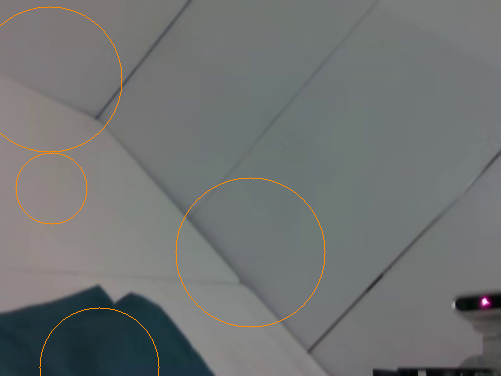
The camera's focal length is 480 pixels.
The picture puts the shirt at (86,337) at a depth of 46.6 cm.
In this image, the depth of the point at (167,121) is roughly 113.3 cm.
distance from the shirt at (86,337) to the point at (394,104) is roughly 70.1 cm
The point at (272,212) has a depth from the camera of 97.9 cm.
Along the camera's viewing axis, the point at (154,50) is 118.2 cm out.
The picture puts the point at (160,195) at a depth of 105.9 cm.
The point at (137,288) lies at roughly 62.7 cm from the camera.
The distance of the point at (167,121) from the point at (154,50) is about 19.5 cm.
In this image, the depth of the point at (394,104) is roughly 91.8 cm.
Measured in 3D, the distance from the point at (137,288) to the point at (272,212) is 41.1 cm.
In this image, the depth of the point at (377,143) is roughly 91.5 cm.
